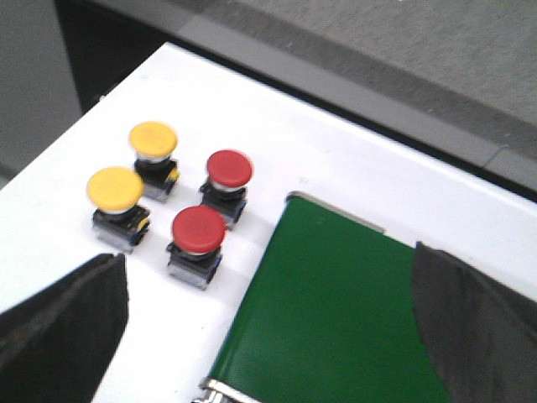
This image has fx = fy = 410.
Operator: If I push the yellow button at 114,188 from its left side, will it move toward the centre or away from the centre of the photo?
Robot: Toward the centre
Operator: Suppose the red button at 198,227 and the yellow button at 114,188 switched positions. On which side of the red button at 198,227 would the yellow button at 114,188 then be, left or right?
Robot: Right
